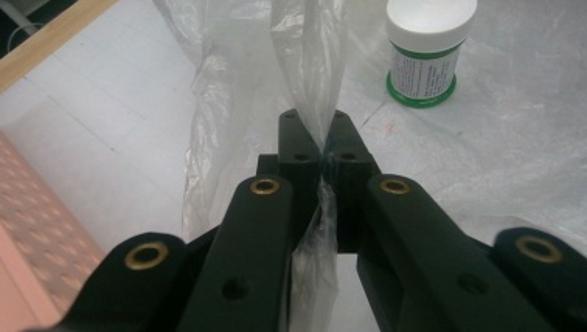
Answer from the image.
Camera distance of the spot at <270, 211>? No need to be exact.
0.07 meters.
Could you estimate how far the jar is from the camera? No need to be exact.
0.15 meters.
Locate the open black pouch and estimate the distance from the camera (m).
Open black pouch not visible.
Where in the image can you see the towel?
No towel in view.
